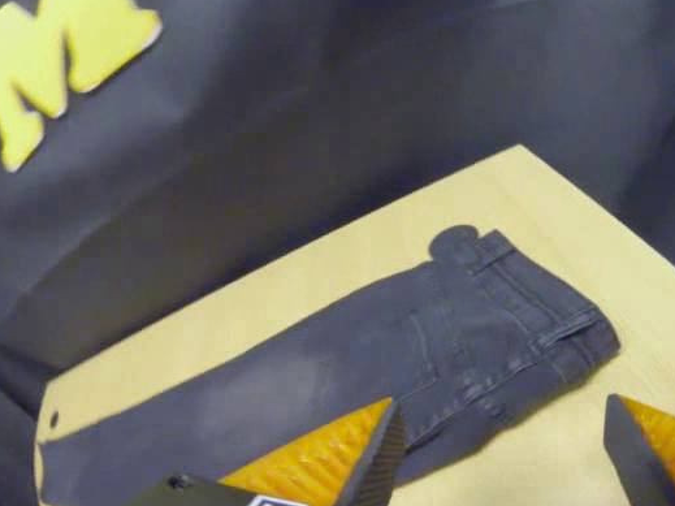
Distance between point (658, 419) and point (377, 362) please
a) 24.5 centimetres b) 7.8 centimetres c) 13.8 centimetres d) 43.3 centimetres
a)
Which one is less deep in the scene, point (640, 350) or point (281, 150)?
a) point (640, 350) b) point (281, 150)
a)
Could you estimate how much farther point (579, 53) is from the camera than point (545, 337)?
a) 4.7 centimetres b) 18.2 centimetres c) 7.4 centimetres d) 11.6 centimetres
b)
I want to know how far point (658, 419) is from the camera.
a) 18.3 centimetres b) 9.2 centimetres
b)
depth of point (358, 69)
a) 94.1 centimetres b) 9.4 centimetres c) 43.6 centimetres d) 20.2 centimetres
c)
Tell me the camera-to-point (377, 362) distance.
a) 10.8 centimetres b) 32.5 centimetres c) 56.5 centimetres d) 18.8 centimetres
b)
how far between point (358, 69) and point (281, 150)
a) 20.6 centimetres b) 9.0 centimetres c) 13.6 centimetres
c)
